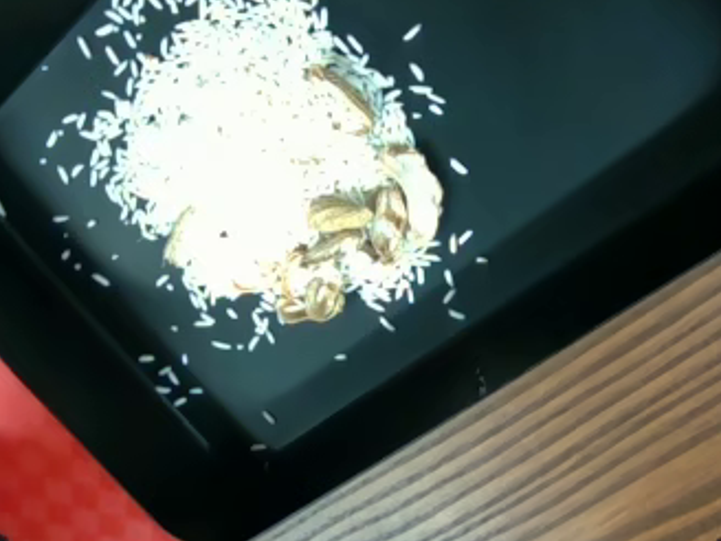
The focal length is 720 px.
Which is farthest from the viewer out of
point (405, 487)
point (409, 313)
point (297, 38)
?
point (405, 487)

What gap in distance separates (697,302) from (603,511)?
90 millimetres

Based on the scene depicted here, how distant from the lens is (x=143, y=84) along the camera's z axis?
0.807 ft

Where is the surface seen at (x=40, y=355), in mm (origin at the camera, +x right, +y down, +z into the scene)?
(-116, 31, 257)

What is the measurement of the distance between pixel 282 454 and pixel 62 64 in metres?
0.165

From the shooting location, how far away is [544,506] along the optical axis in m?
0.274

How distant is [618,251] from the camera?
234 mm

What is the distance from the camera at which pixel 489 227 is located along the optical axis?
0.243m

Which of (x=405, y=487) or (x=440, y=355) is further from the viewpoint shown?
(x=405, y=487)

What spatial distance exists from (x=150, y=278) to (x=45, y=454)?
4.00 inches

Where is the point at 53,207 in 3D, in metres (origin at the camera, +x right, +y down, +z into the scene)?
(-0.114, -0.023, 0.266)

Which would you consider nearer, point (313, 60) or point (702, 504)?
point (313, 60)

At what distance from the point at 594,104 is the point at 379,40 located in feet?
0.232

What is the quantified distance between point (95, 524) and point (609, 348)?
0.231 metres

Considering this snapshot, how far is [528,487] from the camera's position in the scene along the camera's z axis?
273 millimetres

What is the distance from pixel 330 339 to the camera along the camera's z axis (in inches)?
10.42

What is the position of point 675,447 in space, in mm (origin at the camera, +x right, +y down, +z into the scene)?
(116, 65, 258)

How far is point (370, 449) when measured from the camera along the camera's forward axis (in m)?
0.242

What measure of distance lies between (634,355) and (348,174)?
0.118m

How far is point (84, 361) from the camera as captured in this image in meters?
0.269

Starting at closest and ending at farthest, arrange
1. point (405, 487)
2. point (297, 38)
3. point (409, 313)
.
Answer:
point (297, 38)
point (409, 313)
point (405, 487)

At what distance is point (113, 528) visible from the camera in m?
0.309

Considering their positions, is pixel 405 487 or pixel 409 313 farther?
pixel 405 487
